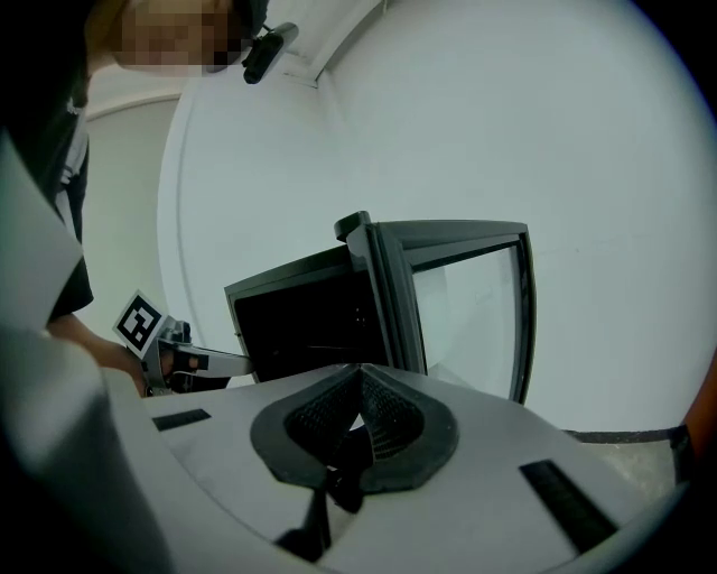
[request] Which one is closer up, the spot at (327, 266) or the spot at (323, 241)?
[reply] Looks like the spot at (327, 266).
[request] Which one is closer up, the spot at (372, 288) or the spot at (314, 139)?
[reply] Looks like the spot at (372, 288).
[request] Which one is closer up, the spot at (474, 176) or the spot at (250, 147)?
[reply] Looks like the spot at (474, 176).
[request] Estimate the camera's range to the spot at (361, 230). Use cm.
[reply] Maybe 11.6 cm.
